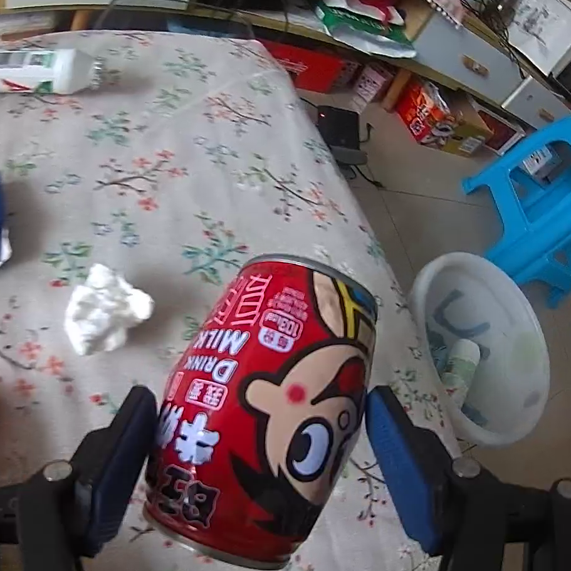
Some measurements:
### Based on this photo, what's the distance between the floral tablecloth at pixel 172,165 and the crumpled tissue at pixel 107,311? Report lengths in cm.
12.2 centimeters

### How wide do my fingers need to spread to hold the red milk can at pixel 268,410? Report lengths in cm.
5.3 centimeters

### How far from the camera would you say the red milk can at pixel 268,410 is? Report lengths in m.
0.088 meters

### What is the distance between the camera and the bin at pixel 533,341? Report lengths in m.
0.335 meters

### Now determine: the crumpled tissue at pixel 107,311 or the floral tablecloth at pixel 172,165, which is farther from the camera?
the floral tablecloth

